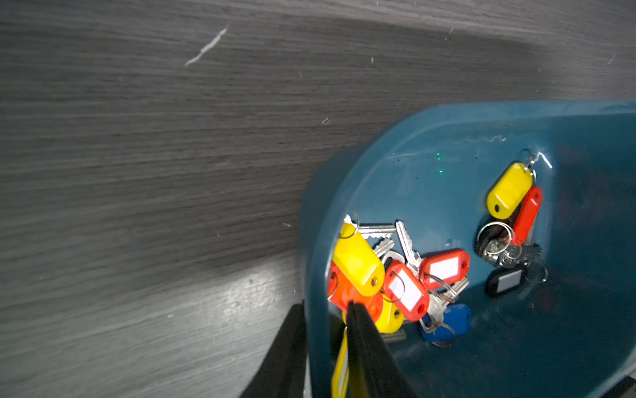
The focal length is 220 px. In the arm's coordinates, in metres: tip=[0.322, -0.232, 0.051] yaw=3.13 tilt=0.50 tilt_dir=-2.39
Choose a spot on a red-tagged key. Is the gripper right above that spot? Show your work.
Red-tagged key: pixel (405, 291)
Spot straight below the gripper: (299, 280)
Gap right in the image ≈ 0.058 m
Gap up in the image ≈ -0.008 m
Image right, in the arm's axes = (cos(yaw), sin(yaw)) = (cos(3.13), sin(3.13)) = (-1.000, 0.012)
Image up, in the arm's axes = (-sin(yaw), cos(yaw)) = (-0.012, -1.000)
Move = gap right × image right + gap up × image up = 0.058 × (-1.000, 0.012) + (-0.008) × (-0.012, -1.000) = (-0.058, 0.009) m
Target = tip + move = (0.322, -0.232) + (-0.058, 0.009) = (0.264, -0.223) m
Length of the move = √((-0.058)² + 0.009²) = 0.059 m
Lined up (within 0.02 m)? 0.059 ≥ 0.02, so no
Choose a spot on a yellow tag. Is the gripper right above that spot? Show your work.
Yellow tag: pixel (506, 195)
Spot straight below the gripper: (299, 280)
Gap right in the image ≈ 0.147 m
Gap up in the image ≈ 0.040 m
Image right, in the arm's axes = (cos(yaw), sin(yaw)) = (cos(3.13), sin(3.13)) = (-1.000, 0.012)
Image up, in the arm's axes = (-sin(yaw), cos(yaw)) = (-0.012, -1.000)
Move = gap right × image right + gap up × image up = 0.147 × (-1.000, 0.012) + 0.040 × (-0.012, -1.000) = (-0.147, -0.038) m
Target = tip + move = (0.322, -0.232) + (-0.147, -0.038) = (0.175, -0.270) m
Length of the move = √((-0.147)² + (-0.038)²) = 0.152 m
Lined up (within 0.02 m)? 0.152 ≥ 0.02, so no
